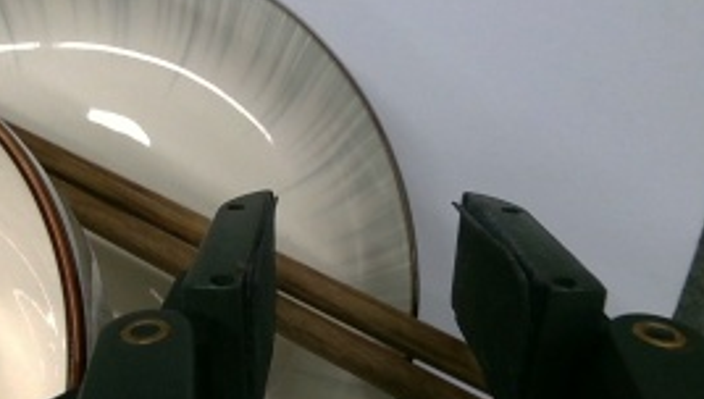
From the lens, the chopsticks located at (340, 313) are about 11 cm away.
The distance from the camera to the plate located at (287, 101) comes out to 15 cm.
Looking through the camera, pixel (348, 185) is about 14 cm away.
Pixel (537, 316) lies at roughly 7 cm from the camera.
